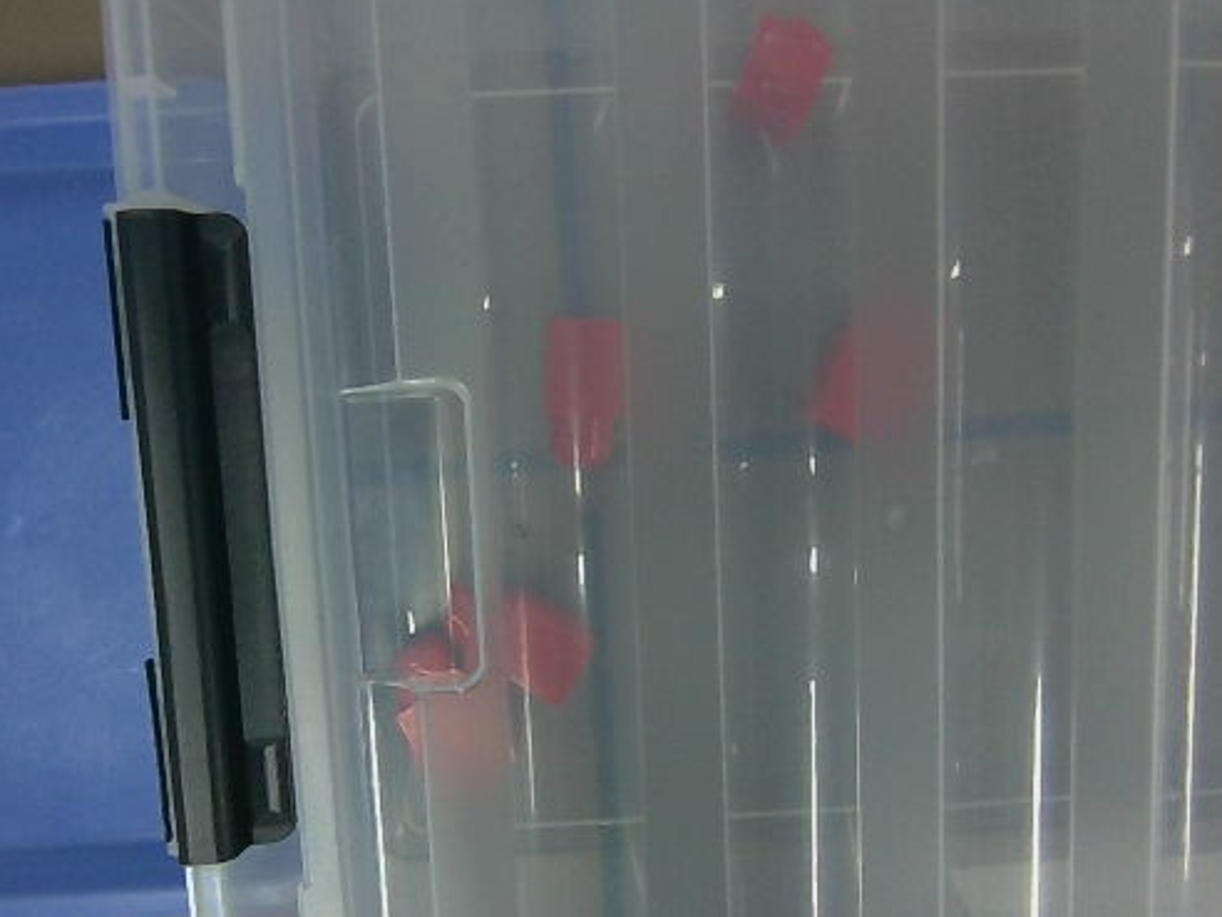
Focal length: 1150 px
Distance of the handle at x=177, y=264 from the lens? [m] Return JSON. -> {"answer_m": 0.296}
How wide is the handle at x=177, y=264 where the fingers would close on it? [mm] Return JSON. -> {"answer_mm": 31}
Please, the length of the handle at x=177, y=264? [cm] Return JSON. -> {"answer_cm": 17.3}
